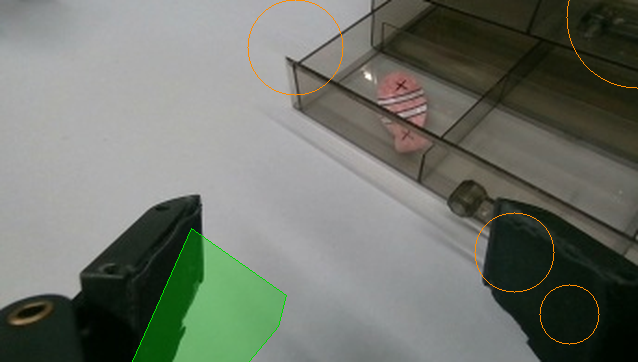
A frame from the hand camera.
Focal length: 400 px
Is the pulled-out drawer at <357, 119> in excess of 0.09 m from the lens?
yep
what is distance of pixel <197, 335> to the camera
approx. 0.137 m
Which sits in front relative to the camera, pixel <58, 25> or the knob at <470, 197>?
the knob at <470, 197>
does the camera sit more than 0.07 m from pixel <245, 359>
yep
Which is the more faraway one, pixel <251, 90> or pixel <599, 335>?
pixel <251, 90>
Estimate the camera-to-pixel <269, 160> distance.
approx. 0.188 m
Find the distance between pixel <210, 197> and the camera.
approx. 0.175 m
